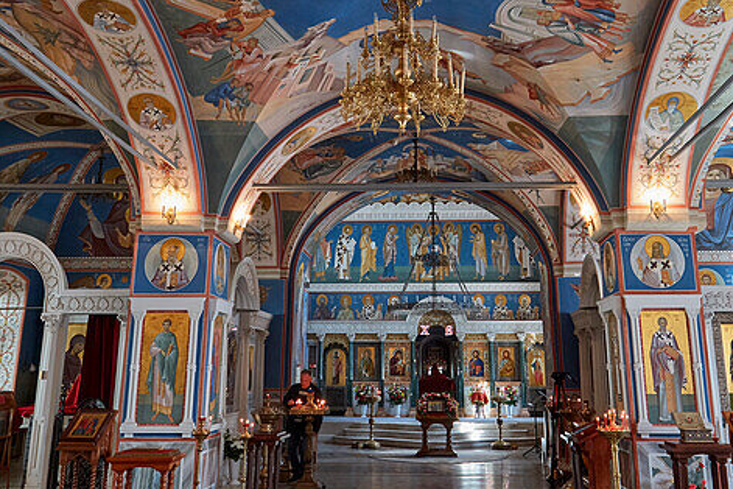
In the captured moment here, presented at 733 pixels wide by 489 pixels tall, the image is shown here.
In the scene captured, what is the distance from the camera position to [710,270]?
16724 mm

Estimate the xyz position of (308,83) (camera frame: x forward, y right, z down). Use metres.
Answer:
(11.14, -0.85, -2.45)

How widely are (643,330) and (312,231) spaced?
37.7ft

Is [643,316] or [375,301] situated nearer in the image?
[643,316]

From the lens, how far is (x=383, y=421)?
88.4 ft

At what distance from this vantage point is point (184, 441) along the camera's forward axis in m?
10.8

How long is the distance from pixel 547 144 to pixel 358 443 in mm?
12560

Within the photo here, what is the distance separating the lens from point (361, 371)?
2899 cm

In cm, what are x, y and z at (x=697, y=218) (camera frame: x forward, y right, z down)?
(1100, 490, -42)

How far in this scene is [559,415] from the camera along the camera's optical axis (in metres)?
14.4

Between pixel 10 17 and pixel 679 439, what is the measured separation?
394 inches

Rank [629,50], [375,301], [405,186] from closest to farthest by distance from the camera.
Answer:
[629,50]
[405,186]
[375,301]

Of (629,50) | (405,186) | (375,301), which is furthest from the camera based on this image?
(375,301)

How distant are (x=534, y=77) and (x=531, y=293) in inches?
739

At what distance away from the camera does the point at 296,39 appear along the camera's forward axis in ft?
32.3

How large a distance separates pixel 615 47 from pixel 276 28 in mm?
4428

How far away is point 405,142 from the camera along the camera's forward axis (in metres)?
16.4

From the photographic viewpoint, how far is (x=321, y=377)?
95.9ft

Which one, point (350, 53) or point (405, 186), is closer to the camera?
point (350, 53)

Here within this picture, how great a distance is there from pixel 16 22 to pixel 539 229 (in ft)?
42.9

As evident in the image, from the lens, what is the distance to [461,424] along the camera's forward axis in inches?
1038

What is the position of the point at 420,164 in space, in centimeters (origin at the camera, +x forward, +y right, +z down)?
(1600, 119, -177)
